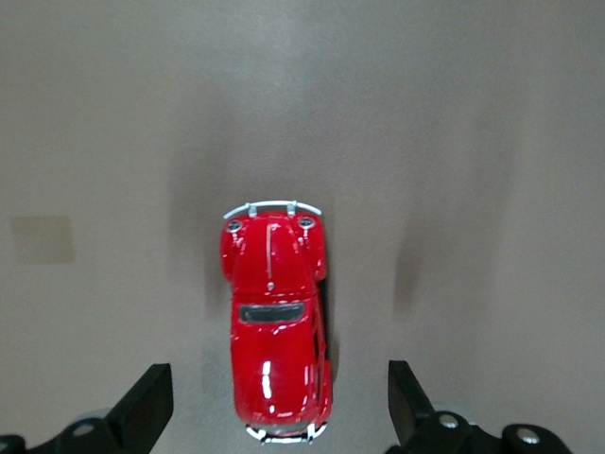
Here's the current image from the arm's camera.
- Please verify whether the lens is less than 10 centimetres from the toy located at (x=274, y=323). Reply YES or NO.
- NO
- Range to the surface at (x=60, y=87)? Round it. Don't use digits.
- Seventeen centimetres
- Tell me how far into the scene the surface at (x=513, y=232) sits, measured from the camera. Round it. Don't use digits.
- Seventeen centimetres
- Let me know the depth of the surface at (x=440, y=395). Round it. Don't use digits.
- Eighteen centimetres
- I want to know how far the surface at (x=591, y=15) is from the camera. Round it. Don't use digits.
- Fifteen centimetres
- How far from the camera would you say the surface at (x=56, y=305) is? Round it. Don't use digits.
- Eighteen centimetres
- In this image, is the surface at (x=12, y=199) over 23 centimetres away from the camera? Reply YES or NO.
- NO
